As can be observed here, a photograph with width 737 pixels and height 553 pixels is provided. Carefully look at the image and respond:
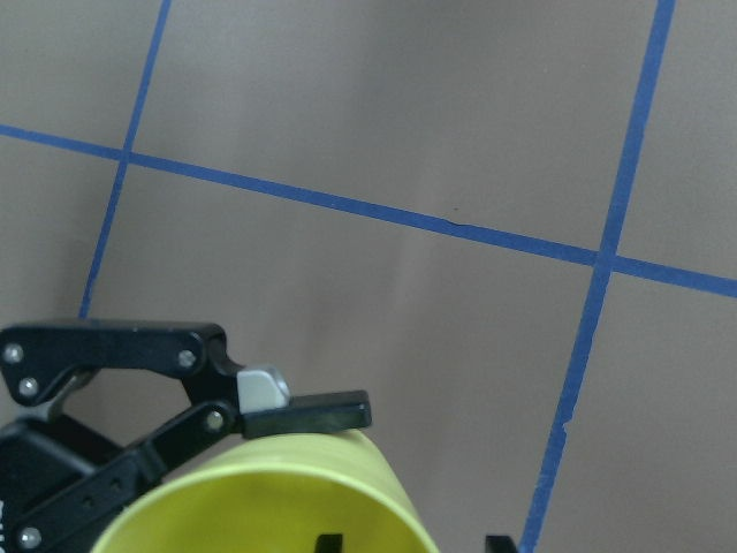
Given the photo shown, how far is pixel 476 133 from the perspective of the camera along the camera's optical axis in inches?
14.19

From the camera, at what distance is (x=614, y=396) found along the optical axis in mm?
316

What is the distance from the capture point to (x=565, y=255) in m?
0.33

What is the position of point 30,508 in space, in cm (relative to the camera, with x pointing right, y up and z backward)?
(-11.2, -7.7, -17.5)

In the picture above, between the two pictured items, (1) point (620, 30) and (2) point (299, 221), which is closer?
(1) point (620, 30)

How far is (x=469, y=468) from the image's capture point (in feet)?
1.12

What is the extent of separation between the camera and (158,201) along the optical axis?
0.45m

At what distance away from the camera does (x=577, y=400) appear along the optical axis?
32.3cm

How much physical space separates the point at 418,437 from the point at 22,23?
55.4 centimetres

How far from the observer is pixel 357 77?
1.297ft

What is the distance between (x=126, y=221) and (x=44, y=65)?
197mm

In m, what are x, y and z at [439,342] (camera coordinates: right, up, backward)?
(0.047, -0.046, -0.356)

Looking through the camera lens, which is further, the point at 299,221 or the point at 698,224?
the point at 299,221

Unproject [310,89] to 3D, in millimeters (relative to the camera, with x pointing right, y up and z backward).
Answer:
(-45, 143, -408)

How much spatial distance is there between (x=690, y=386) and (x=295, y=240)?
0.898 feet

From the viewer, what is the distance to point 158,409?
43.0cm

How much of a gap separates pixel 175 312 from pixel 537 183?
0.29 metres

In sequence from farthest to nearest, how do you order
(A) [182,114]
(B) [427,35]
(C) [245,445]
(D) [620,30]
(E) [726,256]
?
(A) [182,114]
(B) [427,35]
(D) [620,30]
(E) [726,256]
(C) [245,445]

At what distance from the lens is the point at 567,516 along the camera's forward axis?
31.9cm

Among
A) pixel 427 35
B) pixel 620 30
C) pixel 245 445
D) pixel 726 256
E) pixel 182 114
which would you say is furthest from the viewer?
pixel 182 114

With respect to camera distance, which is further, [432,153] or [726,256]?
[432,153]

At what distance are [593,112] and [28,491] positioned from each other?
348 millimetres

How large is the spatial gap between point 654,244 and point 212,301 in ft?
1.03
